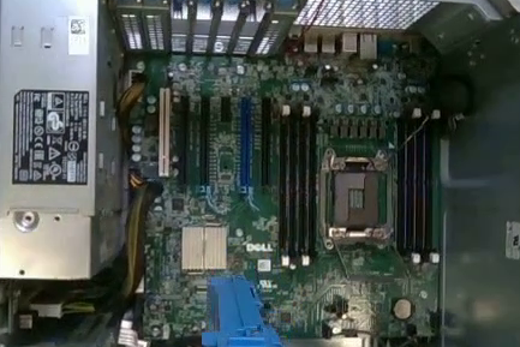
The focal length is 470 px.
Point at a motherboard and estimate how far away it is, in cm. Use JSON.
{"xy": [296, 162], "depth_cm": 48.2}
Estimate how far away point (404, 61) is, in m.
0.493
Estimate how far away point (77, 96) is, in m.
0.322
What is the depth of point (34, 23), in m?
0.319
